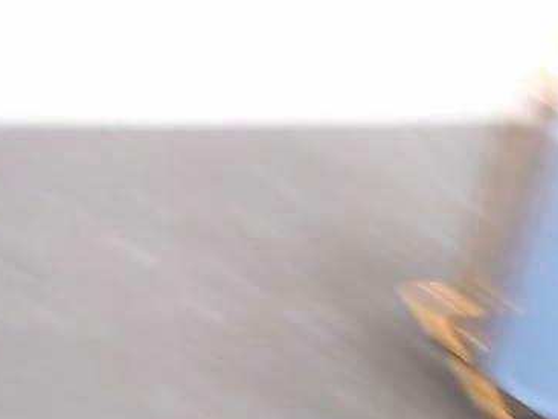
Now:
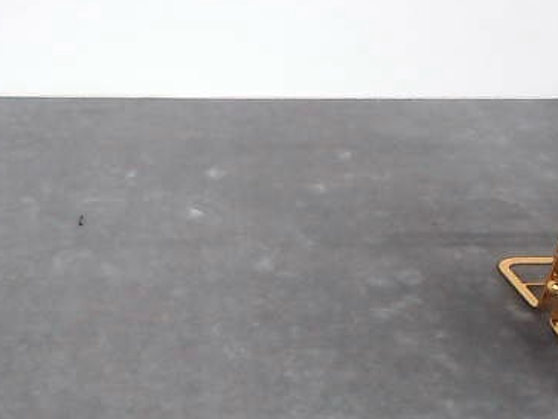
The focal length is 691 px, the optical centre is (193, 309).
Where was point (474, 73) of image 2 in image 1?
[405, 90]
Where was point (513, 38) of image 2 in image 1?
[440, 56]
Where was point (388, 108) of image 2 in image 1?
[322, 126]
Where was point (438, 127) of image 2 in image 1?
[369, 146]
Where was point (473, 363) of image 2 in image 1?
[390, 408]
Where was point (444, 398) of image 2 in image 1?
out of view
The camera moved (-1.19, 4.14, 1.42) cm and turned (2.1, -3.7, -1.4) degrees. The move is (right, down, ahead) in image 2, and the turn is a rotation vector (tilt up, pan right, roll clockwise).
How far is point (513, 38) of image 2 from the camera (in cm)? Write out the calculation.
In image 1: (440, 56)
Lens distortion: small
Without the rotation = (440, 56) rotated by (-2.1, 3.7, 1.4) degrees = (494, 85)
Parallax in y = 85 - 38 = 47 px
Pixels from centre = 85 - 309 = -224 px
Depth = (focal length * move down - pixels from centre * move ahead) / parallax = (691 * 4.14 - (-224) * 1.42) / 47 = (2860.74 - (-318.08)) / 47 = 3178.82 / 47 = 67.6 cm
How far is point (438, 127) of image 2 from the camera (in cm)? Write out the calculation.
In image 1: (369, 146)
Lens distortion: small
Without the rotation = (369, 146) rotated by (-2.1, 3.7, 1.4) degrees = (419, 175)
Parallax in y = 175 - 127 = 48 px
Pixels from centre = 175 - 309 = -134 px
Depth = (focal length * move down - pixels from centre * move ahead) / parallax = (691 * 4.14 - (-134) * 1.42) / 48 = (2860.74 - (-190.28)) / 48 = 3051.02 / 48 = 63.6 cm
